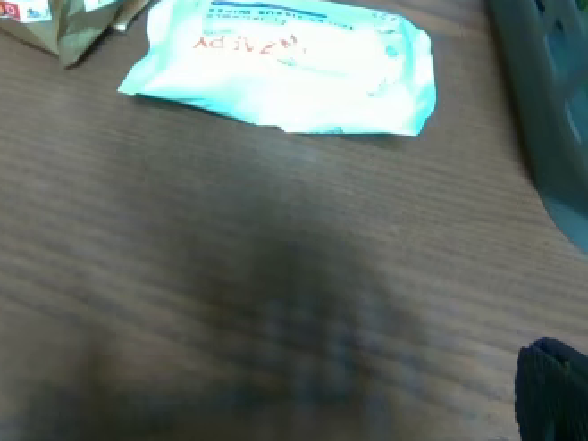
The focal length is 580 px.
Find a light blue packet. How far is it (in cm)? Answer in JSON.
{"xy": [304, 65], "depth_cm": 23.5}
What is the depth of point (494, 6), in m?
0.315
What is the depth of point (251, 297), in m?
0.207
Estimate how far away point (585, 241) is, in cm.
23.1
